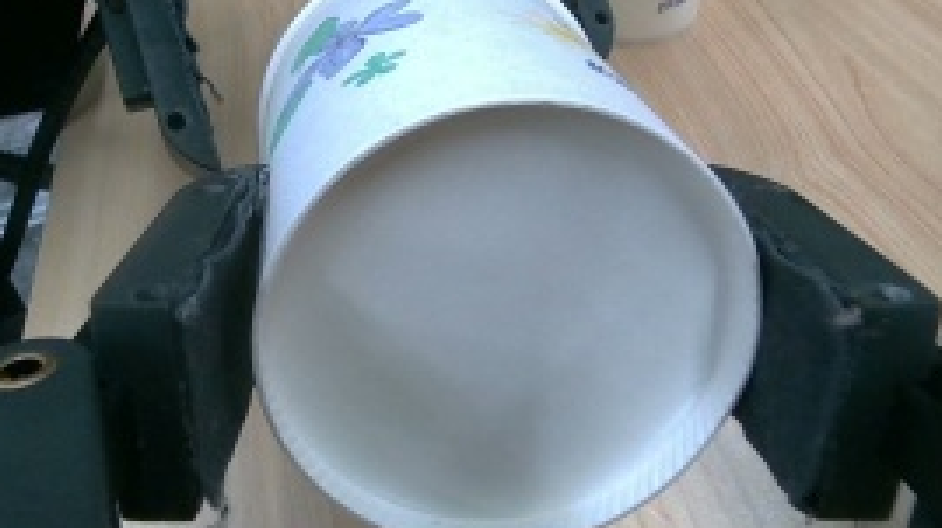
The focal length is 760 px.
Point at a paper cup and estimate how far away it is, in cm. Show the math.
Position in the image: (506, 326)
Edges: (264, 250), (754, 250)
Apparent span = 754 - 264 = 490 px
True span ≈ 5.0 cm
Distance from the camera = focal length × true span / apparent span = 760 × 5.0 / 490 = 7.8 cm
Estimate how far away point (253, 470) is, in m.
0.242
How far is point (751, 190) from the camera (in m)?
0.092
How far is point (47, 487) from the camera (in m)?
0.055
